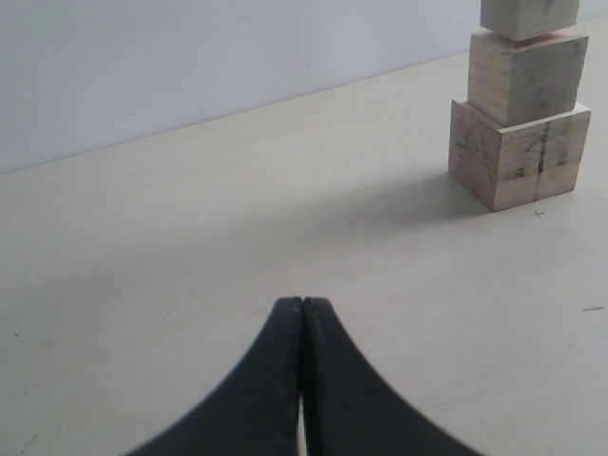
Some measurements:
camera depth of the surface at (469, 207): 43 cm
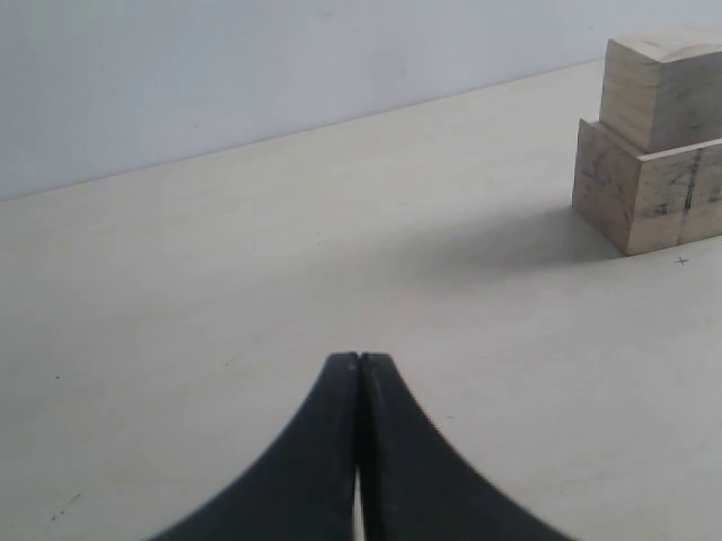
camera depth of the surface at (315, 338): 38 cm
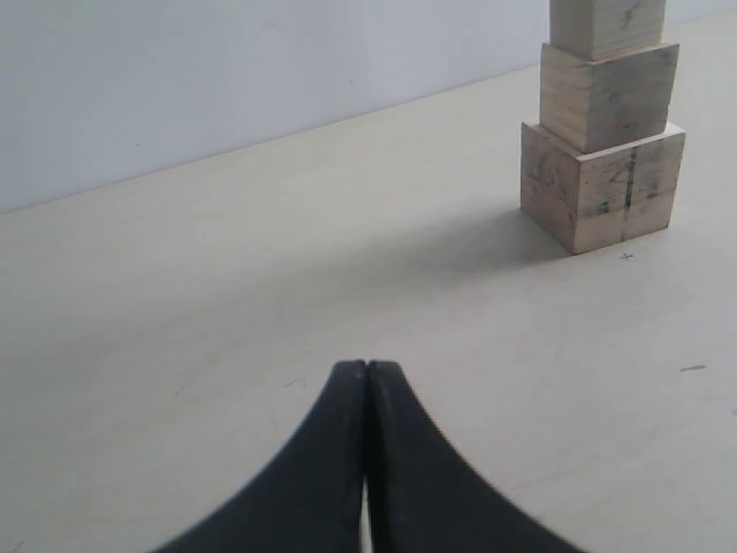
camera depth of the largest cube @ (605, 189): 40 cm
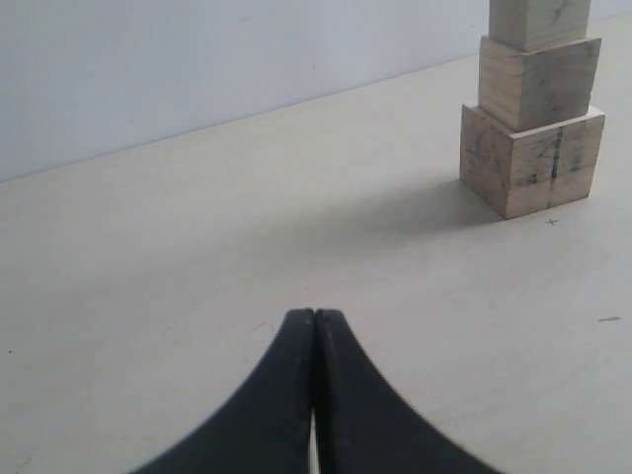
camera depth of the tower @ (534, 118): 38 cm
